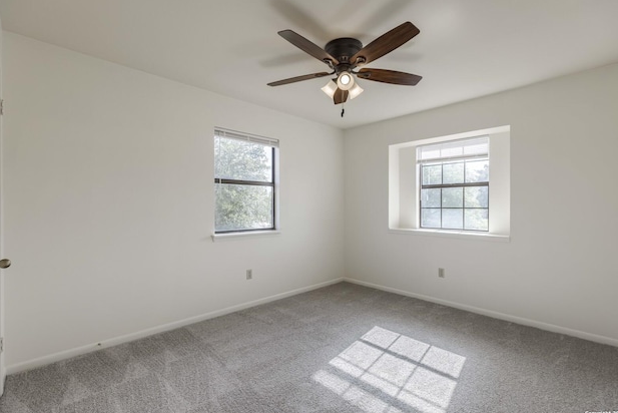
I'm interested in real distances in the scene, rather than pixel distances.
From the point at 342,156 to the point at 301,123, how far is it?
94 cm

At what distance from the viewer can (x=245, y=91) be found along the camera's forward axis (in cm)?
330

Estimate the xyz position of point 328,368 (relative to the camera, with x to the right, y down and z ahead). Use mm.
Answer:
(142, 1211, 2329)

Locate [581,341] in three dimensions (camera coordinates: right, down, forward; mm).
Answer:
(2415, 1194, 2778)

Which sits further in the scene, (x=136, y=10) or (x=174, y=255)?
(x=174, y=255)

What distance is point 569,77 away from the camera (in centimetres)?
289

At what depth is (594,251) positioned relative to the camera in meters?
2.79

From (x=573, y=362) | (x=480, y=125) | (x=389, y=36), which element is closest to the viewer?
(x=389, y=36)

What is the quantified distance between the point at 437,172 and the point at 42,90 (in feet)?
13.7

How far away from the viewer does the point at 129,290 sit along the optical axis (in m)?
2.77

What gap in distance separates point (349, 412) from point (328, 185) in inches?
126

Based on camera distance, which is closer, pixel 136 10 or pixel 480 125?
pixel 136 10

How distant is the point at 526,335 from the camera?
2.91 m

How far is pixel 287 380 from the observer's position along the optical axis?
7.13 feet

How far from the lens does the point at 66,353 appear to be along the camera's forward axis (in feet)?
7.97

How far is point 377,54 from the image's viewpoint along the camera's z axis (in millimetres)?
2057

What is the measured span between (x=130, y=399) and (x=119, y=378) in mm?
309

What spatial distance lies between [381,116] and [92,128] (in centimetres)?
321

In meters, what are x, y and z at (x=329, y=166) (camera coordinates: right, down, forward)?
(0.30, -0.59, 4.68)

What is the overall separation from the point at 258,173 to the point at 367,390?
263cm

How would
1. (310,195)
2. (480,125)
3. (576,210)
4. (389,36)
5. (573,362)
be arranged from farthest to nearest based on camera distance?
(310,195) > (480,125) > (576,210) > (573,362) > (389,36)

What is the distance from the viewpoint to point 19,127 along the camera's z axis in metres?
2.23

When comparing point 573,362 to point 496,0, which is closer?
point 496,0
